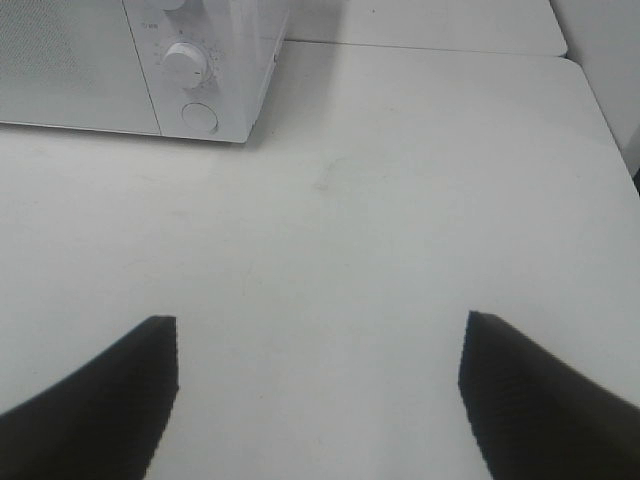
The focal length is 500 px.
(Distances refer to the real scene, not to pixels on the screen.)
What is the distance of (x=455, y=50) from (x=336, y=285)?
0.430 m

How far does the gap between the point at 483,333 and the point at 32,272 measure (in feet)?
1.427

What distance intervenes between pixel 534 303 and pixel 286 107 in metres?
0.352

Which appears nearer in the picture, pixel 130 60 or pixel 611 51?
pixel 130 60

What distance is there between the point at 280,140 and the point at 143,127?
0.477 ft

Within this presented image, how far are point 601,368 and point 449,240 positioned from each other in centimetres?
15.5

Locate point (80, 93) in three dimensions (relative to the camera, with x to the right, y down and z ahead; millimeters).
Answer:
(-242, -128, 508)

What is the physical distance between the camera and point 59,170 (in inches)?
20.59

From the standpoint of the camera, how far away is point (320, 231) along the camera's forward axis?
1.537 feet

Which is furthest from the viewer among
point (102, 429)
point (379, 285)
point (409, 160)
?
point (409, 160)

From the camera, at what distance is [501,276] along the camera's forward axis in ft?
1.427

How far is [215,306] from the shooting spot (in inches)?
16.27

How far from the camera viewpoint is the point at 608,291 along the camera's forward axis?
0.426 m

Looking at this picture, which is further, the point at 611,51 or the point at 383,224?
the point at 611,51

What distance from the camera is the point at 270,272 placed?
437 millimetres

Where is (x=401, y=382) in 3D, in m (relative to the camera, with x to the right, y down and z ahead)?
(0.060, 0.119, 0.370)

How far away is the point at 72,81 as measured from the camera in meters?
0.499

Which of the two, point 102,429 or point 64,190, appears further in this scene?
point 64,190

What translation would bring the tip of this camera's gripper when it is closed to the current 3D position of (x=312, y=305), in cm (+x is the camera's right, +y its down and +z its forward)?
(-0.7, 3.9, 29.3)

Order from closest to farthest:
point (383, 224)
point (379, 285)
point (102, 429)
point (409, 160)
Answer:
point (102, 429), point (379, 285), point (383, 224), point (409, 160)

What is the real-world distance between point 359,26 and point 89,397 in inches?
28.71

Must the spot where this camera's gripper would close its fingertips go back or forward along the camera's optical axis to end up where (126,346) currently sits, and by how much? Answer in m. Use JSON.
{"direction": "back", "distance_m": 0.022}

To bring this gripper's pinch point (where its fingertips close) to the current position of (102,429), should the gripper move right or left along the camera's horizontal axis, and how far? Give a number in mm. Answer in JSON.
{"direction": "left", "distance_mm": 35}

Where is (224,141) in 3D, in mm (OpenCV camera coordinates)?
(-107, -89, 557)

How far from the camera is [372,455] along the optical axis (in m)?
0.336

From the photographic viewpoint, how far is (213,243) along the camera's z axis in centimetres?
45.8

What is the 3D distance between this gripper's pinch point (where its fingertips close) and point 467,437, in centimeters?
27.1
